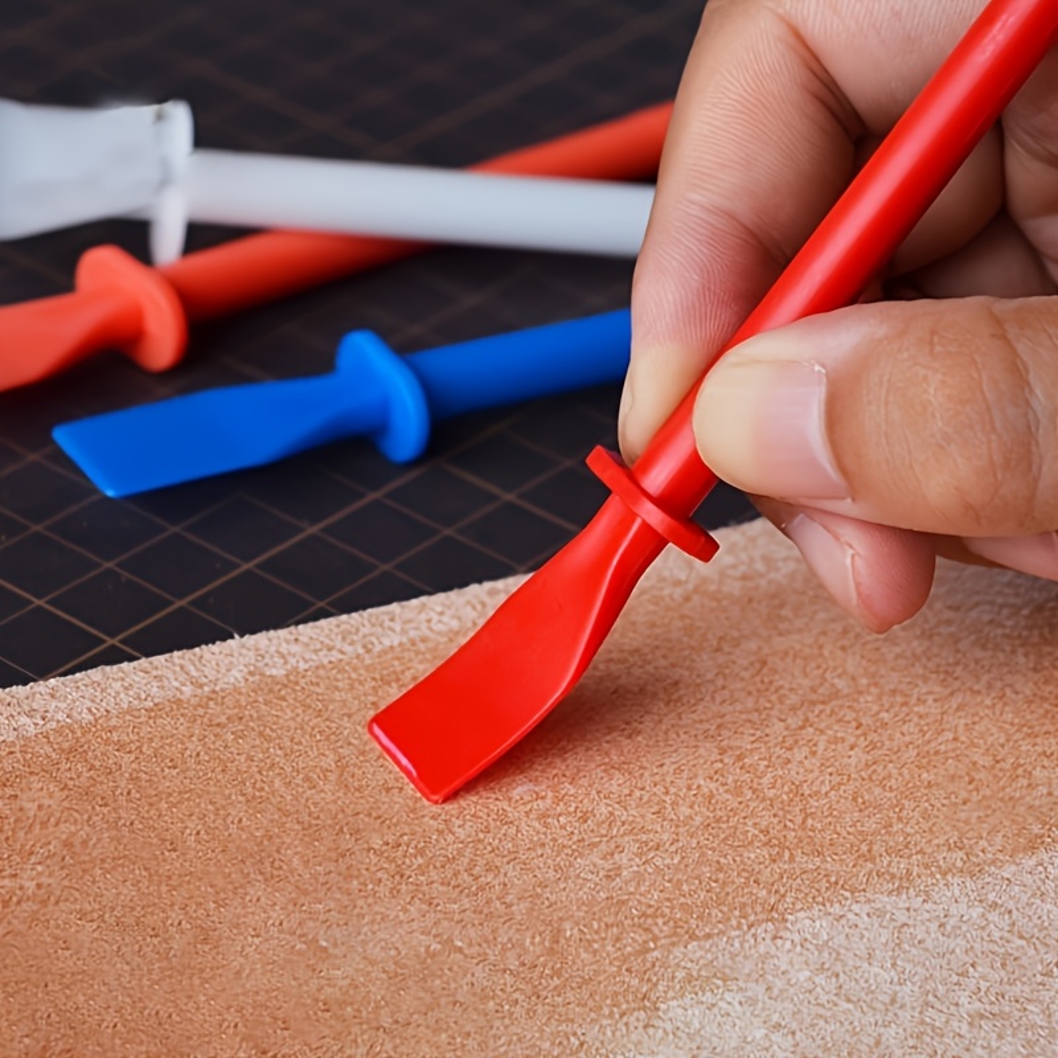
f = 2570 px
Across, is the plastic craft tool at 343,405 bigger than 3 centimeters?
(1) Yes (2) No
2
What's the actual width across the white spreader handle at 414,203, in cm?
1.1 centimeters
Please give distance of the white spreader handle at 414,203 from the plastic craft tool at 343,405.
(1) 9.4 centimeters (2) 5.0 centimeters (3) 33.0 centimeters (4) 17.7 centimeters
2
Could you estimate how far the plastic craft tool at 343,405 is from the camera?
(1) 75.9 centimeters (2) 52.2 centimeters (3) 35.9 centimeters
3
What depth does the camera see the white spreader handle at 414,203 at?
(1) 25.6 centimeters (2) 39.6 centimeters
2
